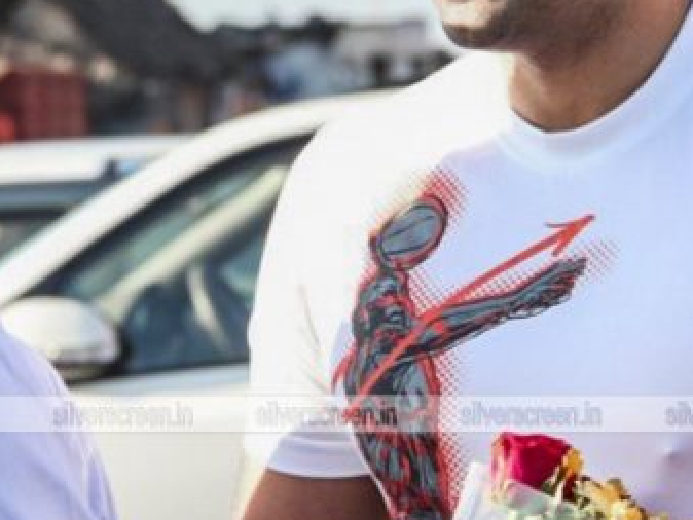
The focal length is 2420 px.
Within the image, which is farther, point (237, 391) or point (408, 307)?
point (237, 391)

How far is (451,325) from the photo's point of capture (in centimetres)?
239

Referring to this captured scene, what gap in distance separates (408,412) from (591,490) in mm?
351

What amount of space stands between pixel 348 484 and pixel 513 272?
33cm

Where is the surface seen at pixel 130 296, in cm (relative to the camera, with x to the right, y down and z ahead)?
(-46, 8, 518)

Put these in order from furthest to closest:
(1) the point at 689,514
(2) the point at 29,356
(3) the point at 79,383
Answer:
(3) the point at 79,383 > (1) the point at 689,514 > (2) the point at 29,356

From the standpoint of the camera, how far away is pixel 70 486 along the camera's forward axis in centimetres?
180

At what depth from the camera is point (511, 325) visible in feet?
7.70

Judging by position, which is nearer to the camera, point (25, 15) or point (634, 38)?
point (634, 38)

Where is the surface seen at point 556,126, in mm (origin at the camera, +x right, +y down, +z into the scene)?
(213, -135, 2447)

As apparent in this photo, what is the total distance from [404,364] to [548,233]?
0.64ft

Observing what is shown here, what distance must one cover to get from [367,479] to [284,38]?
4535 cm

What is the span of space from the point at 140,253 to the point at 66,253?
0.17m

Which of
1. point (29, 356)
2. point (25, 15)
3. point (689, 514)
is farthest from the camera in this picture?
point (25, 15)

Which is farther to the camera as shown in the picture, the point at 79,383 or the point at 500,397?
the point at 79,383

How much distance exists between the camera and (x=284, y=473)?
2563 millimetres

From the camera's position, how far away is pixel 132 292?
518cm

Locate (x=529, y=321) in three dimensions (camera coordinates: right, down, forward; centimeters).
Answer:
(18, 6, 233)

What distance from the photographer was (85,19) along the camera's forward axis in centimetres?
5657

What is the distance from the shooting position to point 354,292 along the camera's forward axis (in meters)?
2.49

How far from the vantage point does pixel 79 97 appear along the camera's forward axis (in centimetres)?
3903

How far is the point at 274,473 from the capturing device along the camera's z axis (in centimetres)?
257

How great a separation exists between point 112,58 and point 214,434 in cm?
5201
